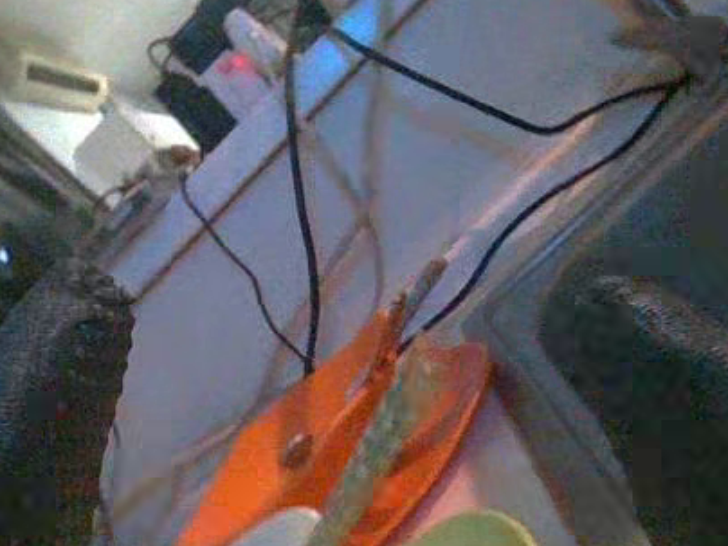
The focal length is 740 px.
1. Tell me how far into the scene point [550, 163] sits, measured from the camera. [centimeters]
~57.2 cm
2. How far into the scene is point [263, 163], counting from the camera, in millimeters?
~566 mm
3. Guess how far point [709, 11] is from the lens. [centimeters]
~56.9 cm
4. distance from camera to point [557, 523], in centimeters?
~26.3 cm
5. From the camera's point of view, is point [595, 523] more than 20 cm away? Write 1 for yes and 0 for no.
1
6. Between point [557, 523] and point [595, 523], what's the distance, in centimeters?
~2.1 cm
